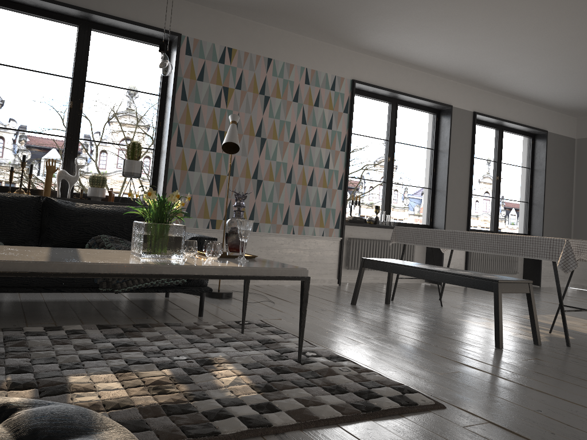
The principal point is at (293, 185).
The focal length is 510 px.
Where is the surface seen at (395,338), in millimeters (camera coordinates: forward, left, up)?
(3516, -705, -1061)

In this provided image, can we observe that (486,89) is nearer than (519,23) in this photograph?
No

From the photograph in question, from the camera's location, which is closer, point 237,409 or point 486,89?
point 237,409

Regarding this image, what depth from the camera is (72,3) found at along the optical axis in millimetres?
4843

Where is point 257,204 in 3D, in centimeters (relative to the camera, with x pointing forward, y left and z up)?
(580, 42, -22)

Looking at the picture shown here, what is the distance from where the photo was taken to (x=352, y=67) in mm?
6530

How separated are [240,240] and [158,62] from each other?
107 cm

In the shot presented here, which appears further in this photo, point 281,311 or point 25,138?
point 25,138

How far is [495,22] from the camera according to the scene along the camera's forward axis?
531 centimetres

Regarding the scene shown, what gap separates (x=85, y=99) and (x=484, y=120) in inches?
1232

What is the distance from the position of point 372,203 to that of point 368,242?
39.9 meters

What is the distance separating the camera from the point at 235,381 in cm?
223

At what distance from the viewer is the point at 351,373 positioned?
8.19 feet

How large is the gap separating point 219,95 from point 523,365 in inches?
155

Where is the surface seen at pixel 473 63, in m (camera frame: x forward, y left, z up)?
(6.64, -2.35, 1.60)

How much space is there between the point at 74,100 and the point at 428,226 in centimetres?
500

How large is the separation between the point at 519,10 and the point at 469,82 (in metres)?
2.50

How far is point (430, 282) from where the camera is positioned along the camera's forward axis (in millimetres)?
7374

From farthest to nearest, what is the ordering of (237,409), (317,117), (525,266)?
(525,266) → (317,117) → (237,409)

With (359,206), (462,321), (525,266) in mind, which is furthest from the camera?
(525,266)

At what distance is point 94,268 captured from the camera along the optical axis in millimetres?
2119

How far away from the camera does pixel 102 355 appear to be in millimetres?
2487

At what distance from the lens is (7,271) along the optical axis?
195 centimetres
